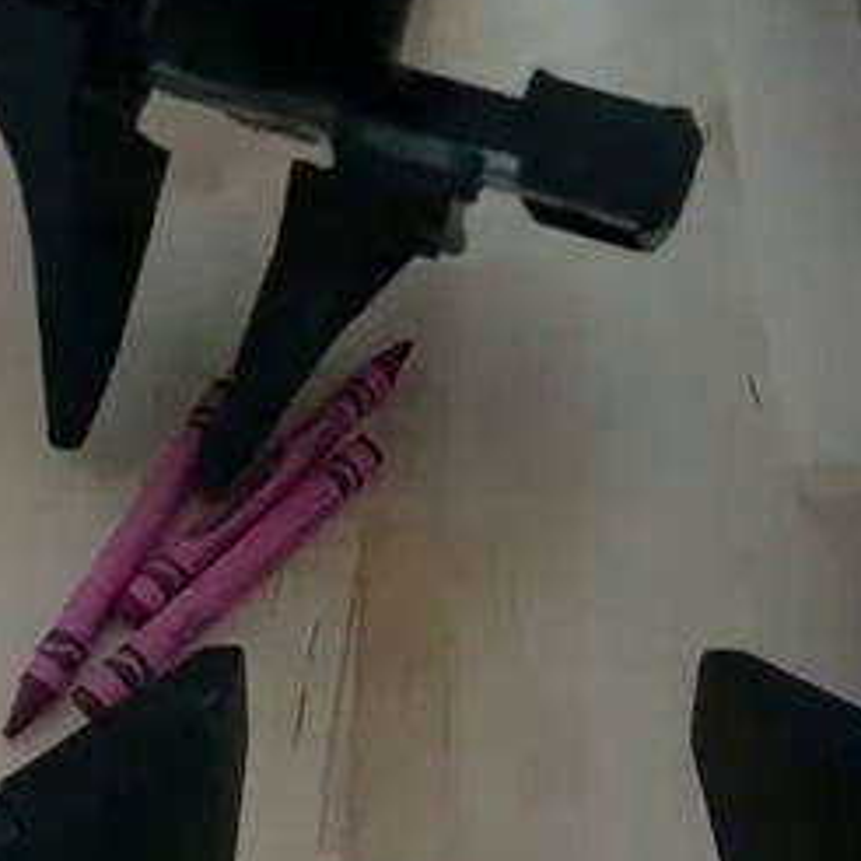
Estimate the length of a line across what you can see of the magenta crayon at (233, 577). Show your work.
Physical span ≈ 8.1 cm
Edge pixels: (89, 711), (377, 445)
Apparent span = √((377 - 89)² + (711 - 445)²) = 392 px
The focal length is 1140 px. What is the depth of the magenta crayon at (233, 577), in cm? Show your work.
Distance = focal length × physical span / apparent span = 1140 × 8.1 / 392 = 23.6 cm
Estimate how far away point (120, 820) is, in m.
0.070
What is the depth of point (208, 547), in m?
0.233
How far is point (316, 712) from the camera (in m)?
0.218
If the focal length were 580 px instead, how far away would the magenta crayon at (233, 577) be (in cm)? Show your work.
Distance = focal length × physical span / apparent span = 580 × 8.1 / 392 = 12.0 cm
